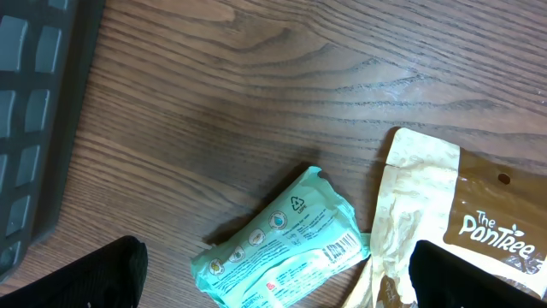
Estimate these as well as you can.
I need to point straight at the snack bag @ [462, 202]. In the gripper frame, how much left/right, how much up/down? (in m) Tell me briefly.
You'd move 0.118 meters right and 0.030 meters down.
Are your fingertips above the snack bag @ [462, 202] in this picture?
No.
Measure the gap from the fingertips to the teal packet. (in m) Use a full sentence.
From the fingertips, the distance to the teal packet comes to 0.102 meters.
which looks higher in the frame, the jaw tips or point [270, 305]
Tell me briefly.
The jaw tips are higher in the frame.
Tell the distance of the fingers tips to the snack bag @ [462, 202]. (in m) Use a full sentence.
Measured from the fingertips, the snack bag @ [462, 202] is 0.140 meters away.
